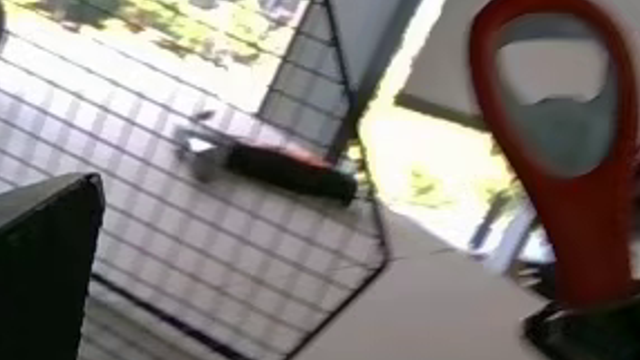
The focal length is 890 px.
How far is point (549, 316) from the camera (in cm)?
18.2
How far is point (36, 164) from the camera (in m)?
0.477
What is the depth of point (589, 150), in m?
0.186
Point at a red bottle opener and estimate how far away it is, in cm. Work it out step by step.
Pixel: (569, 148)
Edges: (510, 163), (639, 120)
Size in the image = sqrt((639 - 510)**2 + (163 - 120)**2) = 136 px
Actual size ~ 2.9 cm
Distance = focal length * actual size / size in the image = 890 * 2.9 / 136 = 19.0 cm
